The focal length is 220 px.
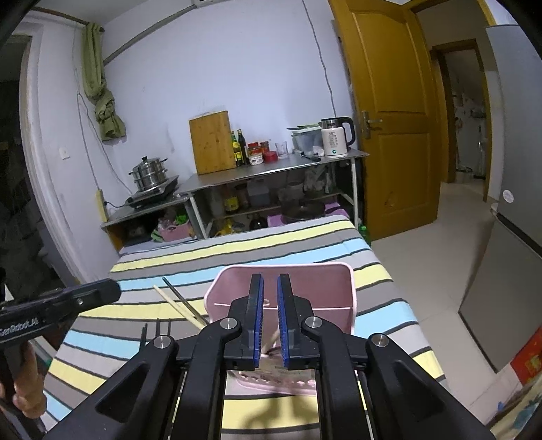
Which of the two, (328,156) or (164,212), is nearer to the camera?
(328,156)

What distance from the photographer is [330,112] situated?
1486 mm

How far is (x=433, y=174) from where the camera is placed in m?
1.397

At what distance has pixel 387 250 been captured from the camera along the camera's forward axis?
143.0 cm

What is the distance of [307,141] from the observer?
137.5 centimetres

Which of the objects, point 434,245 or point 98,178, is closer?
point 98,178

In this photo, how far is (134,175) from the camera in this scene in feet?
4.114

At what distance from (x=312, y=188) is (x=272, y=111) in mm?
651

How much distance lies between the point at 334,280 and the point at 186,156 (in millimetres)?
1616

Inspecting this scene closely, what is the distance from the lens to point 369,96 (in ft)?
3.681

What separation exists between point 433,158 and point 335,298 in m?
1.794

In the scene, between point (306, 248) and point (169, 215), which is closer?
point (306, 248)

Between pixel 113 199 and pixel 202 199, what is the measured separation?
0.769 meters

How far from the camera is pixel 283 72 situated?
4.390 feet

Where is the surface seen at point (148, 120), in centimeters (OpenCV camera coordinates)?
(-97.5, -80.3, 138.3)

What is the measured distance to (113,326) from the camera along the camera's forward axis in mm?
338

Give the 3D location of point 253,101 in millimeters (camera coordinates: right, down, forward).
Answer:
(-130, -883, 1420)
